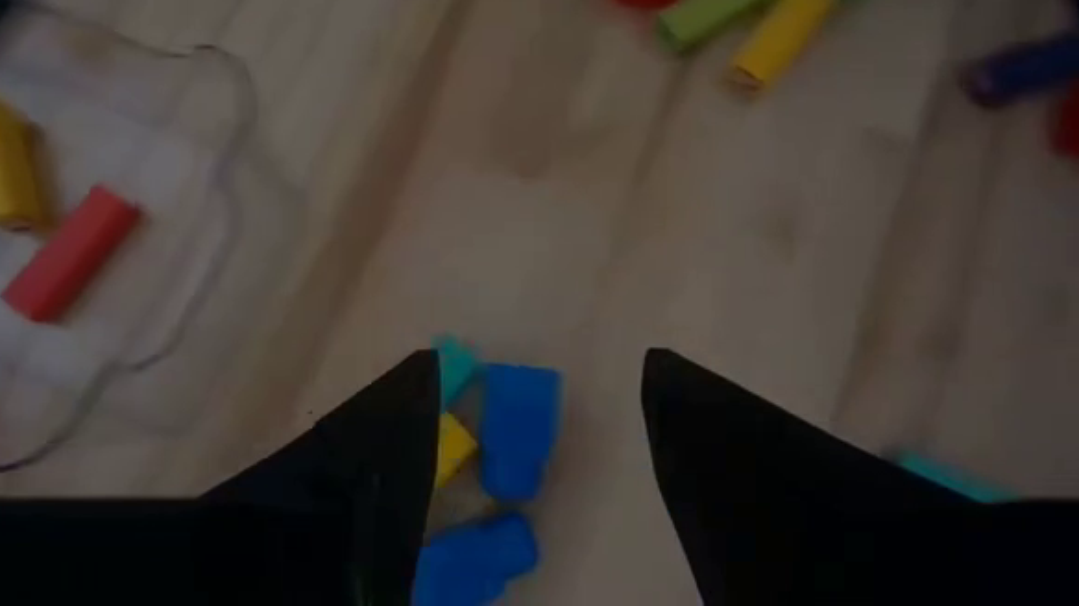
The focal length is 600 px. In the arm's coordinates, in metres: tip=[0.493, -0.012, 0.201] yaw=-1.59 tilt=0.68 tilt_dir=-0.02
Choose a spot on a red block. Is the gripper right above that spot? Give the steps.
Red block: at (43, 290)
Spot straight below the gripper: (517, 443)
Offset right in the image ≈ -0.237 m
Offset up in the image ≈ 0.073 m
Image right, in the arm's axes = (cos(yaw), sin(yaw)) = (cos(-1.59), sin(-1.59)) = (-0.019, -1.000)
Image up, in the arm's axes = (-sin(yaw), cos(yaw)) = (1.000, -0.019)
Move = offset right × image right + offset up × image up = -0.237 × (-0.019, -1.000) + 0.073 × (1.000, -0.019) = (0.078, 0.236) m
New position = tip + move = (0.493, -0.012) + (0.078, 0.236) = (0.571, 0.224) m
Distance to move = √(0.078² + 0.236²) = 0.249 m
Lined up (within 0.02 m)? 0.249 ≥ 0.02, so no
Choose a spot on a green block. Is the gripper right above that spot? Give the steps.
Green block: at (693, 21)
Spot straight below the gripper: (517, 443)
Offset right in the image ≈ 0.102 m
Offset up in the image ≈ 0.228 m
Image right, in the arm's axes = (cos(yaw), sin(yaw)) = (cos(-1.59), sin(-1.59)) = (-0.019, -1.000)
Image up, in the arm's axes = (-sin(yaw), cos(yaw)) = (1.000, -0.019)
Move = offset right × image right + offset up × image up = 0.102 × (-0.019, -1.000) + 0.228 × (1.000, -0.019) = (0.226, -0.106) m
New position = tip + move = (0.493, -0.012) + (0.226, -0.106) = (0.719, -0.118) m
Distance to move = √(0.226² + (-0.106)²) = 0.250 m
Lined up (within 0.02 m)? 0.250 ≥ 0.02, so no
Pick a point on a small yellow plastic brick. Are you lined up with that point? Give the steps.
Small yellow plastic brick: at (795, 17)
Spot straight below the gripper: (517, 443)
Offset right in the image ≈ 0.157 m
Offset up in the image ≈ 0.228 m
Image right, in the arm's axes = (cos(yaw), sin(yaw)) = (cos(-1.59), sin(-1.59)) = (-0.019, -1.000)
Image up, in the arm's axes = (-sin(yaw), cos(yaw)) = (1.000, -0.019)
Move = offset right × image right + offset up × image up = 0.157 × (-0.019, -1.000) + 0.228 × (1.000, -0.019) = (0.225, -0.161) m
New position = tip + move = (0.493, -0.012) + (0.225, -0.161) = (0.718, -0.173) m
Distance to move = √(0.225² + (-0.161)²) = 0.277 m
Lined up (within 0.02 m)? 0.277 ≥ 0.02, so no
